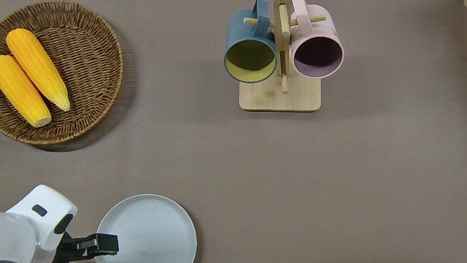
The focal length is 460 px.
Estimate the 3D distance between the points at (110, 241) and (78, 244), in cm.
5.3
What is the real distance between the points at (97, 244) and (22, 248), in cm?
14.0
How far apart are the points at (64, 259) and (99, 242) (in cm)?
5.4
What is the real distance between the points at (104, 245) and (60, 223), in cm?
10.9
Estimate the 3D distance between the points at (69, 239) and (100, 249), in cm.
4.7
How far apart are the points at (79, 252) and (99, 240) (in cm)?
3.3
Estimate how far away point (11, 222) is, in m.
0.562
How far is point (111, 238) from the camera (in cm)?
74.5
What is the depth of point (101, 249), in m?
0.708
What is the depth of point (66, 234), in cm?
68.4
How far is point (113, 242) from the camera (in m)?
0.747
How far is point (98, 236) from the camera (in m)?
0.709
